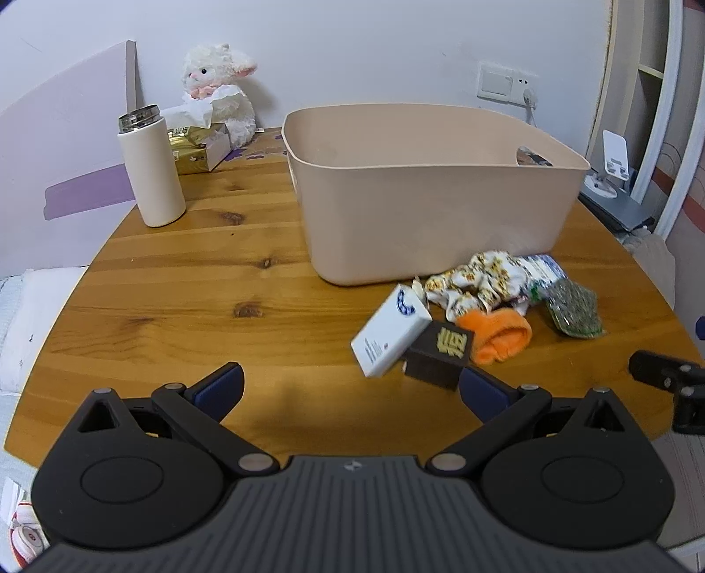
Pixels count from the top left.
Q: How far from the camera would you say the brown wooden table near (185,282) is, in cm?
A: 29.5 cm, roughly.
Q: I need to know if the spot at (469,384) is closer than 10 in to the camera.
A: yes
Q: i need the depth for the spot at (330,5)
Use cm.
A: I'd say 48.1 cm.
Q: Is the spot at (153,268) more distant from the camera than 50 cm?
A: no
